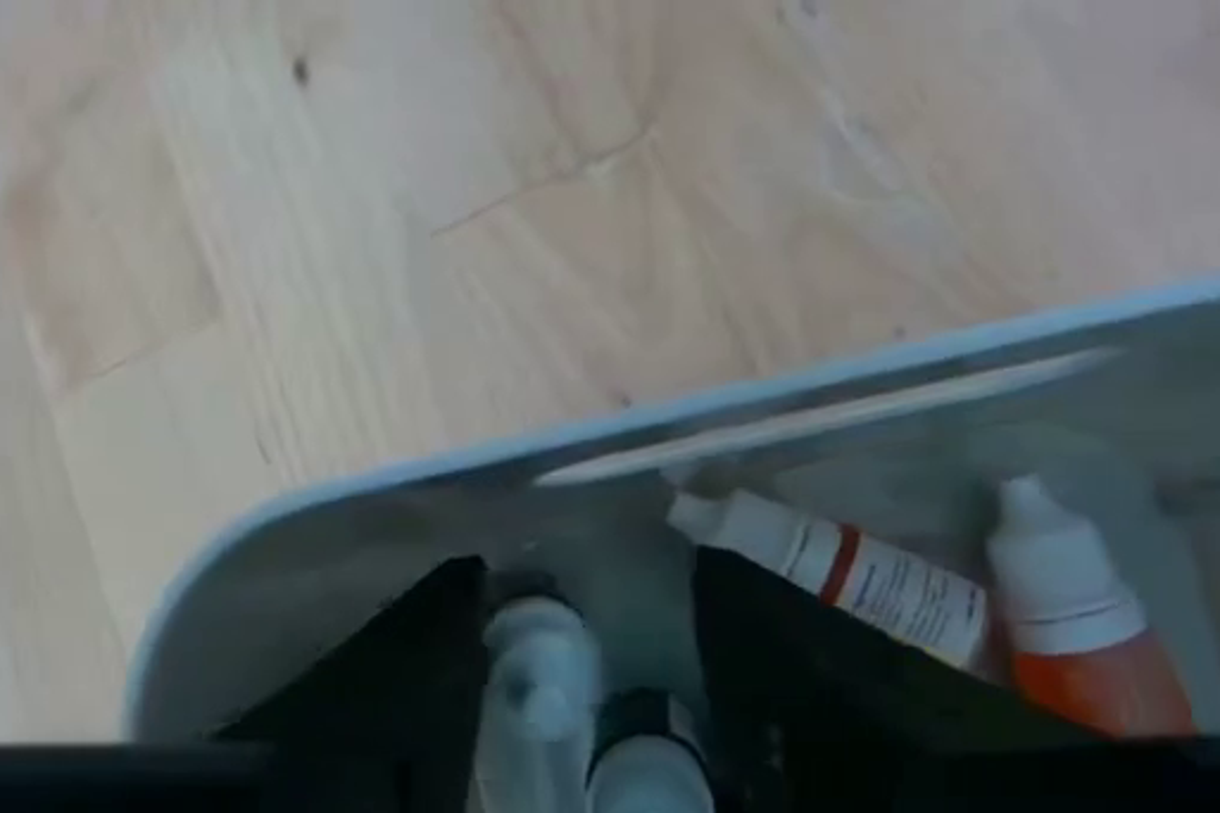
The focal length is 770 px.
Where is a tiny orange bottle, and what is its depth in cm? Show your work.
Position in the image: (1095, 673)
Edges: (1016, 649), (1131, 592)
Span in pixels = √((1131 − 1016)² + (649 − 592)²) = 128 px
True span ≈ 1.7 cm
Depth = focal length × true span / span in pixels = 770 × 1.7 / 128 = 10.2 cm
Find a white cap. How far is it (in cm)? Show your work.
Position in the image: (1073, 614)
Edges: (1021, 478), (1087, 649)
Span in pixels = √((1087 − 1021)² + (649 − 478)²) = 183 px
True span ≈ 2.6 cm
Depth = focal length × true span / span in pixels = 770 × 2.6 / 183 = 10.9 cm
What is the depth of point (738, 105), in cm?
14.1
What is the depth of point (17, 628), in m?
0.167
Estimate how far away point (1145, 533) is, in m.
0.122
